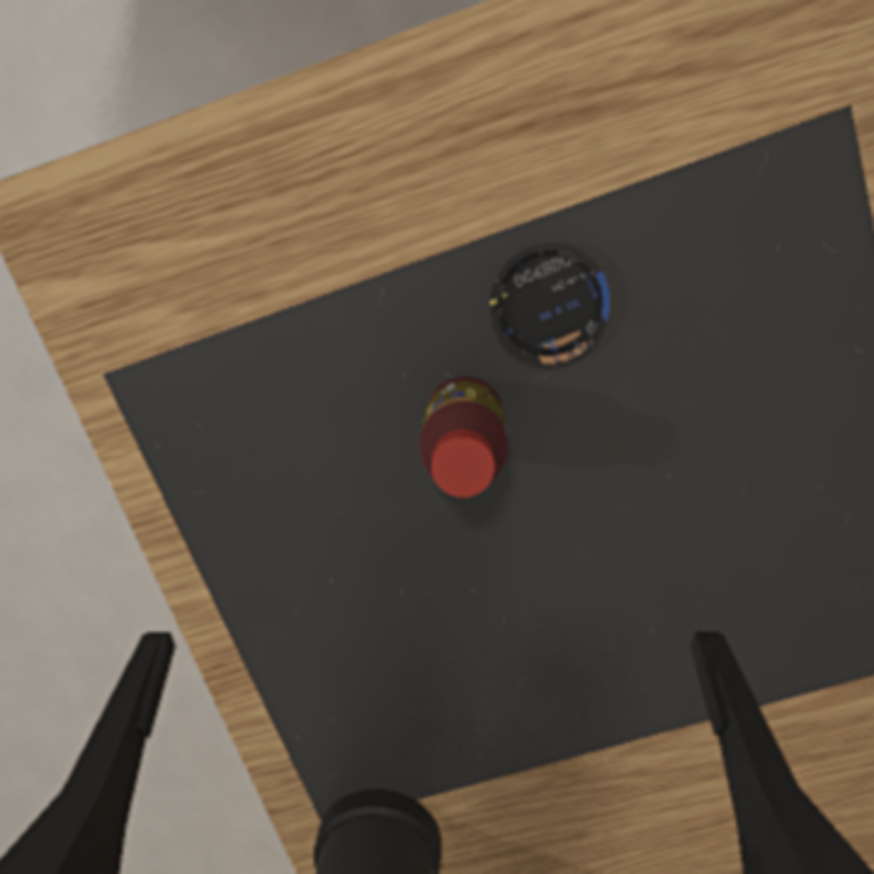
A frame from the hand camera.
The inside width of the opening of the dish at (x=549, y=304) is 6 centimetres.
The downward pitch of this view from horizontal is 73°.
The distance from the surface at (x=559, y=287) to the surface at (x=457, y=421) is 11 centimetres.
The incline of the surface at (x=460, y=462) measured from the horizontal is 0°.
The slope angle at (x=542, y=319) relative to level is 0°.
